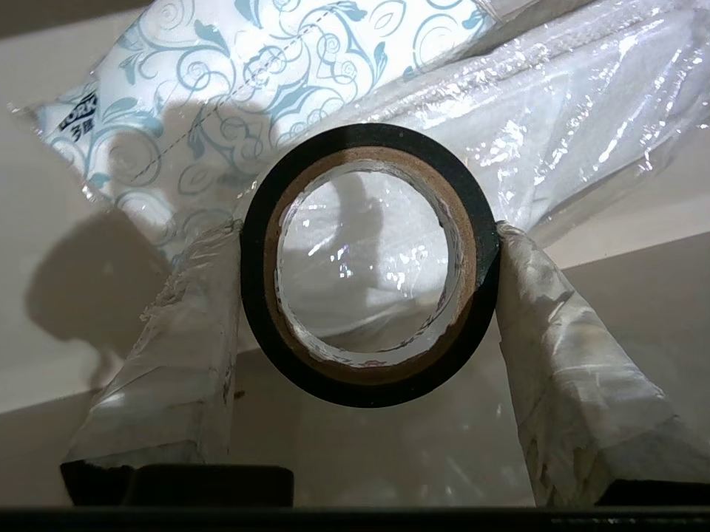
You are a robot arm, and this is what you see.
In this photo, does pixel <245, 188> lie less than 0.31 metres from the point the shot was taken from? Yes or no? Yes
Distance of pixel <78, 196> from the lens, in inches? About 9.0 inches
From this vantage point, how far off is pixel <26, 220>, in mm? About 229 millimetres
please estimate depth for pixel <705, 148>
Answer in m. About 0.281 metres
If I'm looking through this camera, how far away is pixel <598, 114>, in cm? About 25.2 centimetres
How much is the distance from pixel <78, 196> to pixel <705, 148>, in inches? About 13.5 inches
